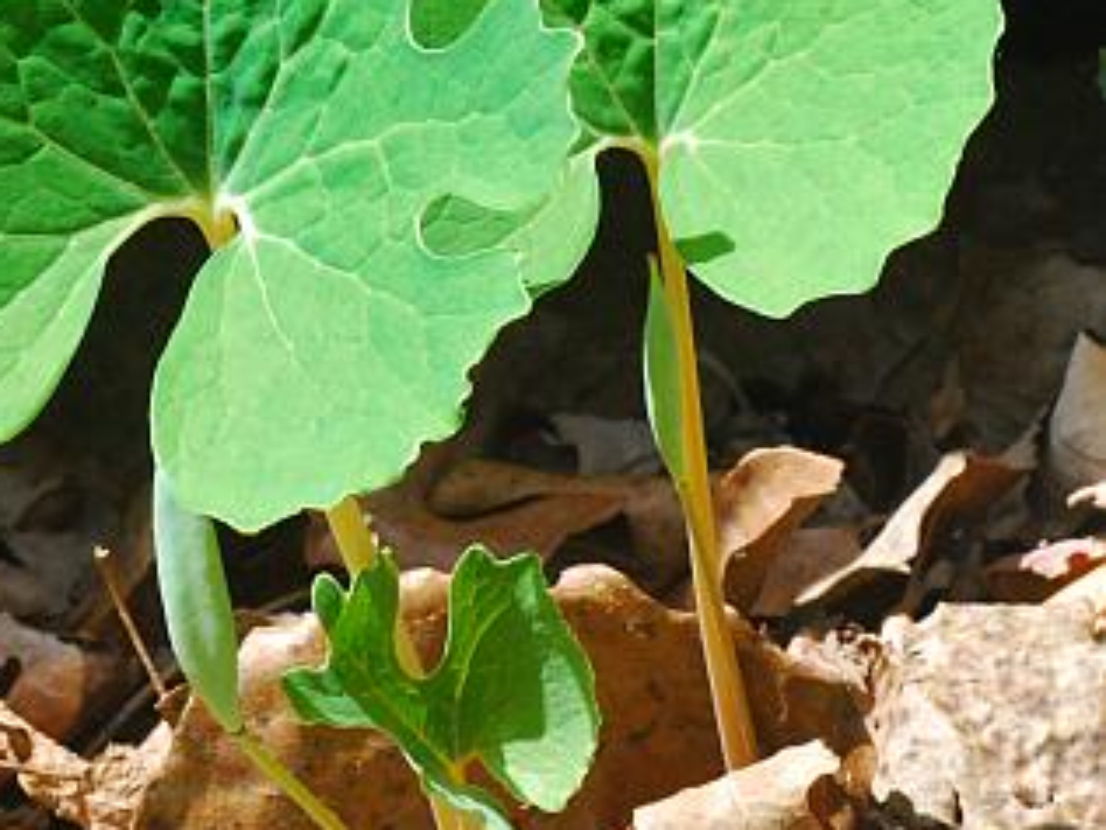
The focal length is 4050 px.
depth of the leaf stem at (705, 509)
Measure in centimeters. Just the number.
50.7
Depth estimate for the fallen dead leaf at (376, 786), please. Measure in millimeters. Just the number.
535
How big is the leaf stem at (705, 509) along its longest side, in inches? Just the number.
3.1
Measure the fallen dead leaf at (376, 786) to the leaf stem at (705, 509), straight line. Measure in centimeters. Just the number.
6.3
